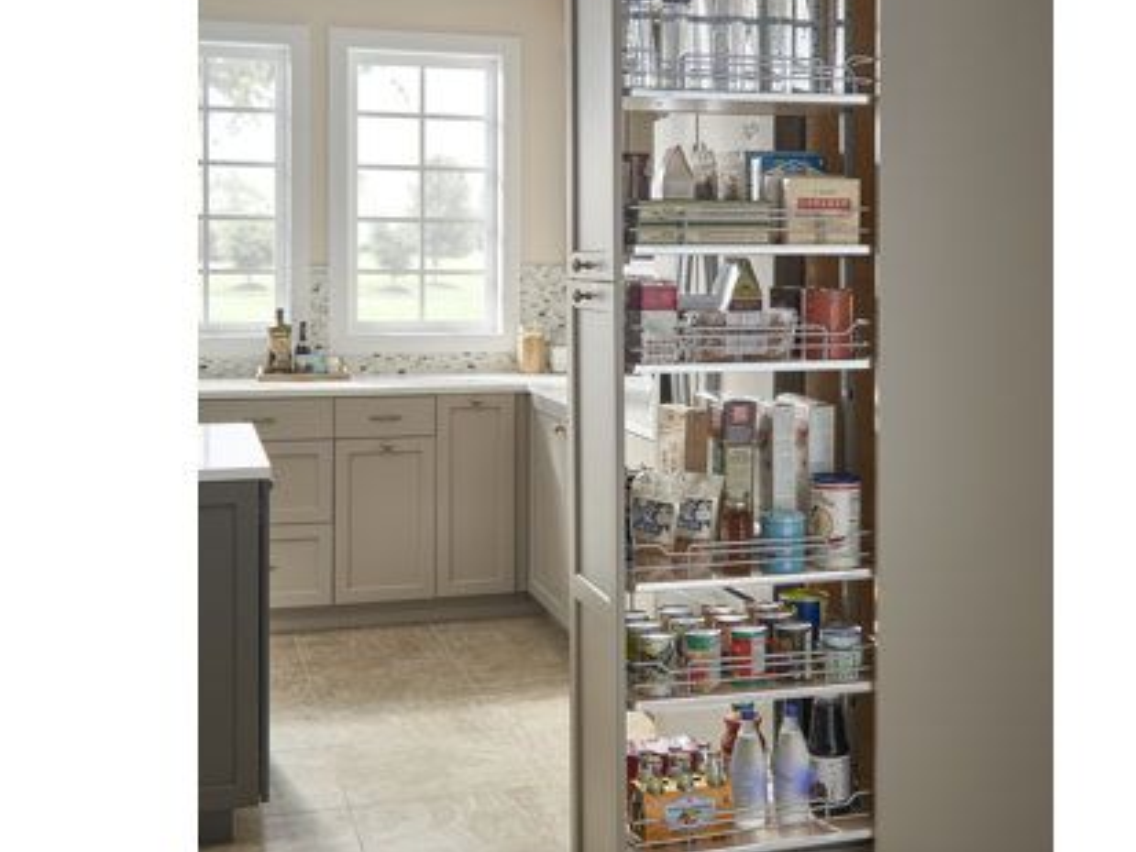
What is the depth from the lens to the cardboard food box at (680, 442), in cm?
292.2
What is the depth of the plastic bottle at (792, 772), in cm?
290.4
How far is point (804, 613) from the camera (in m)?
2.913
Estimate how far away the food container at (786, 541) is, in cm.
283.3
